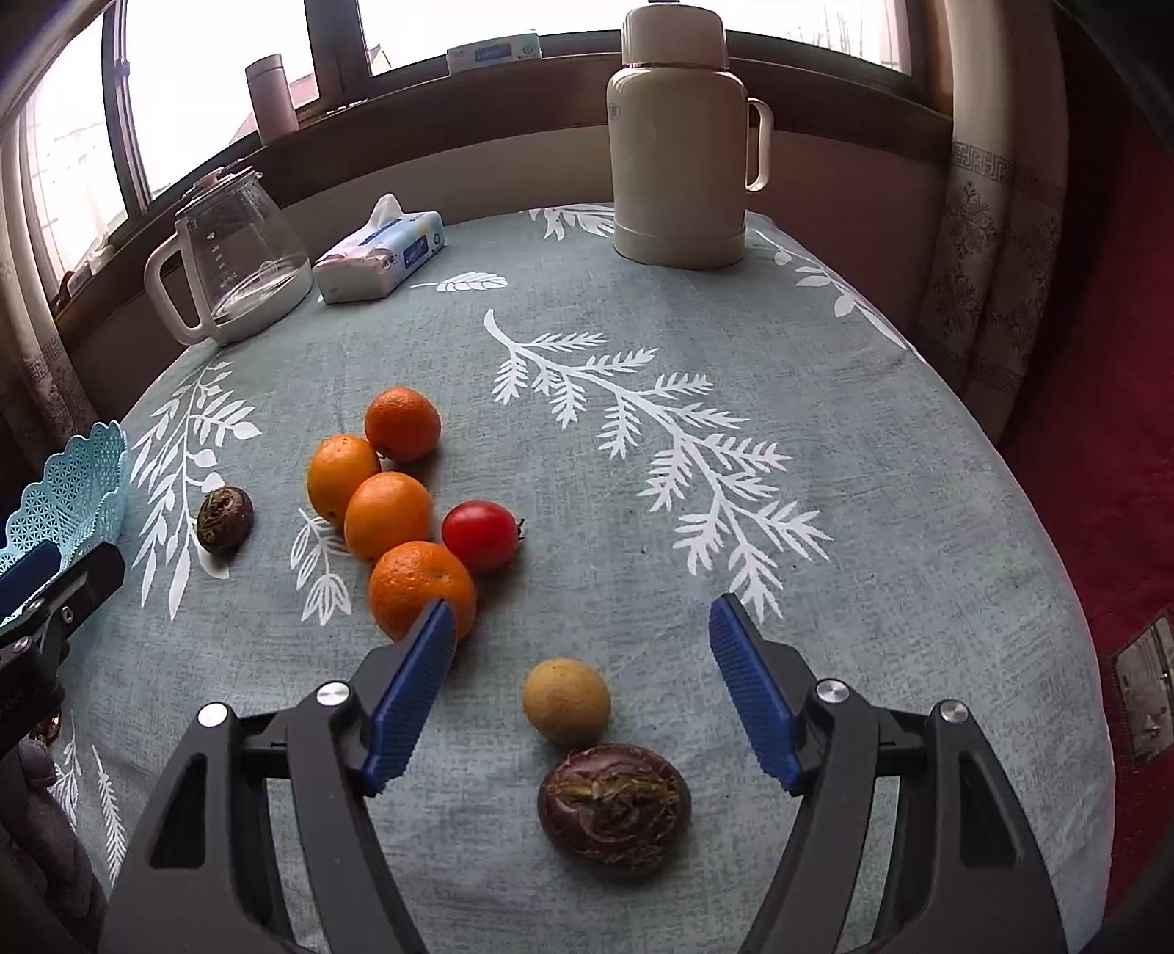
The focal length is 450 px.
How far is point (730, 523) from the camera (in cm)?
17.7
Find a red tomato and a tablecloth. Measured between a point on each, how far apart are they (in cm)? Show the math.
Red tomato: pixel (480, 534), depth ≈ 16.2 cm
Tablecloth: pixel (843, 514), depth ≈ 17.3 cm
Gap in the image plane ≈ 15.1 cm
Depth gap = 17.3 − 16.2 = 1.1 cm
Total distance = √(gap in the image plane² + depth gap²) = √(15.1² + 1.1²) = 15.1 cm
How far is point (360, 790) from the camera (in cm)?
5.7
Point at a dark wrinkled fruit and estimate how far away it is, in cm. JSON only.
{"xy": [614, 808], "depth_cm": 9.4}
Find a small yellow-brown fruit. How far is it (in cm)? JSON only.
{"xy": [566, 701], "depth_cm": 11.9}
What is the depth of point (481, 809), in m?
0.112
